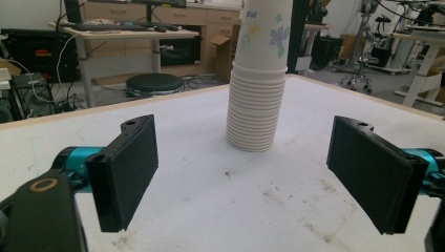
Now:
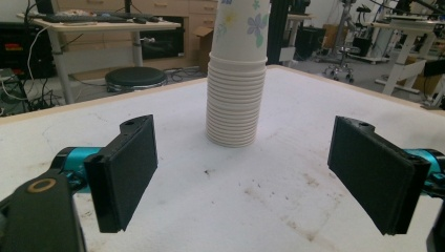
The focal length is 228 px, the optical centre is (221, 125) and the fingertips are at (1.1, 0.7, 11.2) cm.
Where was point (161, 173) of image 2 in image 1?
[184, 173]
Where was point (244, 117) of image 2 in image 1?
[263, 123]
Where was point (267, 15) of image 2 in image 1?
[288, 27]
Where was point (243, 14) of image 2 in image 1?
[266, 27]
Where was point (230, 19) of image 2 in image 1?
[254, 31]
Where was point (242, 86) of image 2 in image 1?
[263, 94]
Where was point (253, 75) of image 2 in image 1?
[273, 83]
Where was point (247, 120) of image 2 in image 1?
[266, 126]
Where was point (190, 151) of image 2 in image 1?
[211, 154]
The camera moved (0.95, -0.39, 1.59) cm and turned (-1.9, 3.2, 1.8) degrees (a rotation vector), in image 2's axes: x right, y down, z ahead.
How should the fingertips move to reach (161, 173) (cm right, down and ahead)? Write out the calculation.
Match in image 1: (184, 173)
Lens distortion: small
Corrected for the turn = (184, 173) rotated by (1.9, -3.2, -1.8) degrees = (173, 167)
Shift in x = 173 - 161 = 12 px
Pixels from centre = 173 - 221 = -48 px
Depth = (focal length * move right - pixels from centre * move ahead) / shift = (228 * 0.95 - (-48) * 1.59) / 12 = (216.6 - (-76.32)) / 12 = 292.92 / 12 = 24.4 cm
Right of the camera = (x - centre x) * depth / focal length = (161 - 221) * 24.4 / 228 = -6.4 cm
Down from the camera = (y - centre y) * depth / focal length = (173 - 125) * 24.4 / 228 = 5.1 cm
Offset = (right, down, depth) - fingertips = (-6.4, 5.1, 24.4) - (1.1, 0.7, 11.2) = (-7.5, 4.4, 13.2) cm
Between the fingers? no
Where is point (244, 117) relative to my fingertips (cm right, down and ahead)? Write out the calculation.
Match in image 1: (263, 123)
Lens distortion: small
Corrected for the turn = (263, 123) rotated by (1.9, -3.2, -1.8) degrees = (250, 114)
Shift in x = 250 - 244 = 6 px, too small to triangulate
Depth by eye ~ 28.1 cm
Right of the camera = (x - centre x) * depth / focal length = (244 - 221) * 28.1 / 228 = 2.8 cm
Down from the camera = (y - centre y) * depth / focal length = (117 - 125) * 28.1 / 228 = -1.0 cm
Offset = (right, down, depth) - fingertips = (2.8, -1.0, 28.1) - (1.1, 0.7, 11.2) = (1.7, -1.7, 16.9) cm
Between the fingers? no
